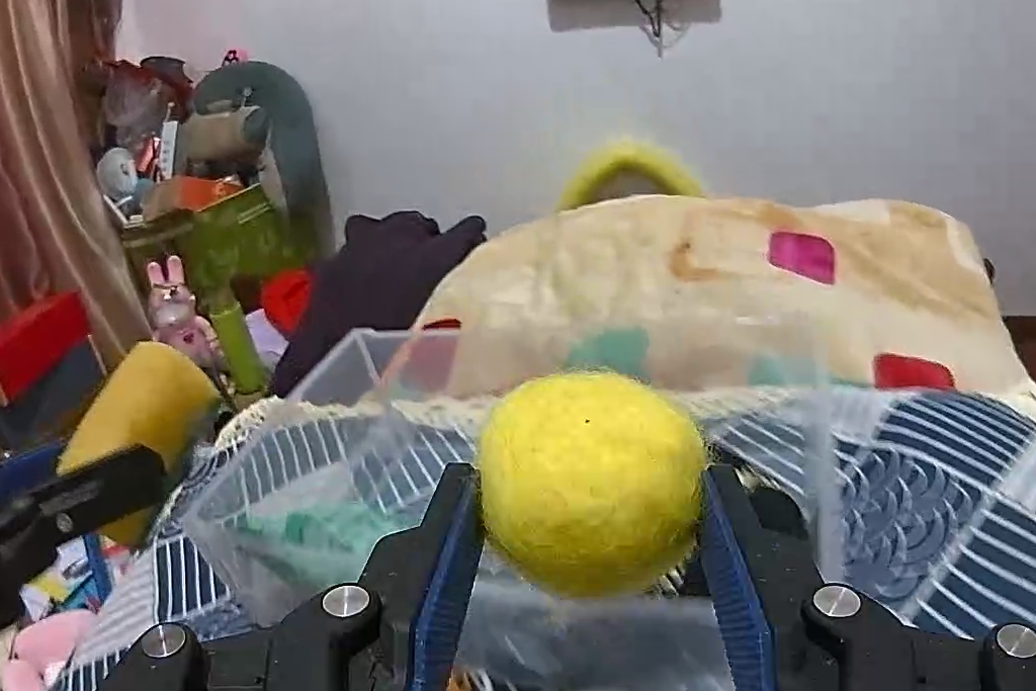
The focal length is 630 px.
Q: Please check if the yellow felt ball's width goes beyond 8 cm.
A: No
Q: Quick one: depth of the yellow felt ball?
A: 10.5 cm
